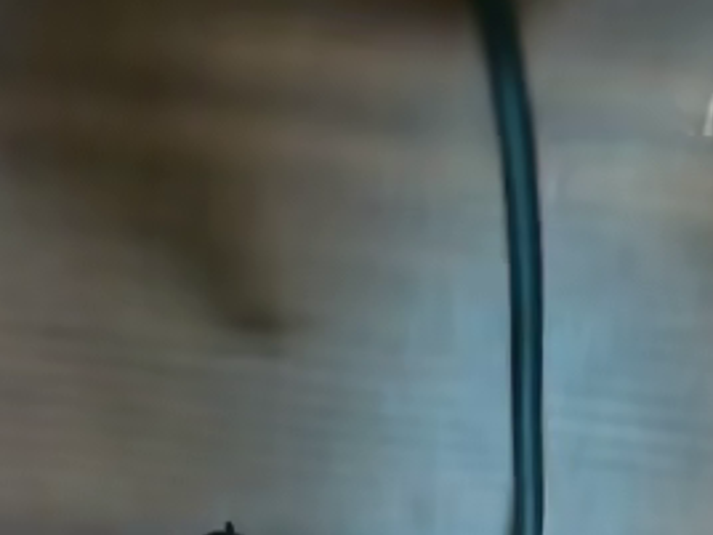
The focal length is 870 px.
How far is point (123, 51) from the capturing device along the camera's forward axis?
9.8 cm

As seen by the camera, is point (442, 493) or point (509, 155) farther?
point (442, 493)

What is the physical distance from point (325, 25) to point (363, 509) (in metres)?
0.07

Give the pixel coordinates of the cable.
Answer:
(517, 302)

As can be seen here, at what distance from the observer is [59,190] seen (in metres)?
0.11

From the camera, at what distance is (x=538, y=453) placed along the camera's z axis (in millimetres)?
119

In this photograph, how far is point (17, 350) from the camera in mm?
121

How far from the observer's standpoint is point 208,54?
0.10 m

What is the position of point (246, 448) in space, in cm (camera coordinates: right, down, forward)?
(-1.4, 2.5, 12.5)

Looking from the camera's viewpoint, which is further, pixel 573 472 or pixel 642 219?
pixel 573 472

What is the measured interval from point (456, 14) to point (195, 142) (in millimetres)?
32

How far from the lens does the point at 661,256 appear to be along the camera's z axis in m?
0.10

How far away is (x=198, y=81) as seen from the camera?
9.8 centimetres

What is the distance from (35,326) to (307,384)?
0.03 metres

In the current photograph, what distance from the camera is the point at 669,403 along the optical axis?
0.366 feet

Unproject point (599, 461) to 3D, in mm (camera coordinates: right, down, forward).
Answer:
(34, 28, 118)

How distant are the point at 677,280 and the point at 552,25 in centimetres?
3.6
